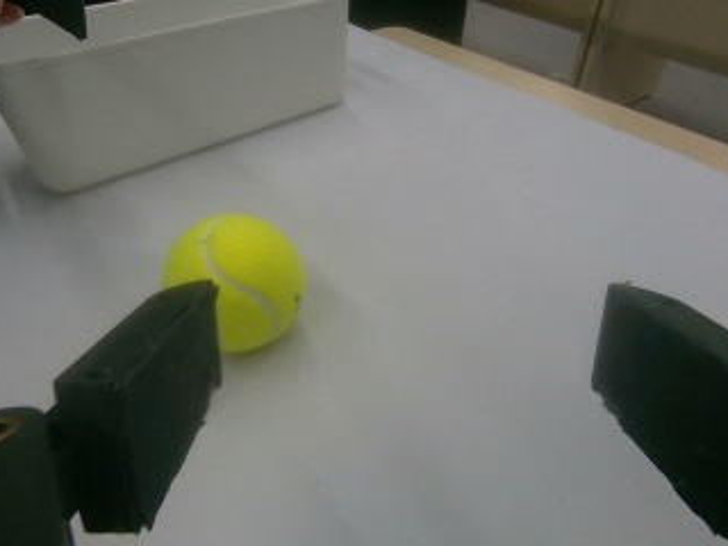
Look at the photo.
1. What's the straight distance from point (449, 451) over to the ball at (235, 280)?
11.8 cm
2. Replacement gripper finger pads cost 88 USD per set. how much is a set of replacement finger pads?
A set of replacement finger pads costs 88 USD.
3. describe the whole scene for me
A yellow-green tennis ball sits on a white tabletop with a light wood-coloured edge. A white bin is behind it at the upper left, and two dark gripper fingers are open in the foreground. Part of a beige piece of furniture shows in the background at the upper right.
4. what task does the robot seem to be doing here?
It looks like the open gripper is moving in to pick up a tennis ball from the table.
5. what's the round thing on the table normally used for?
Playing tennis
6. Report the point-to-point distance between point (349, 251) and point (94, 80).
20.0 cm
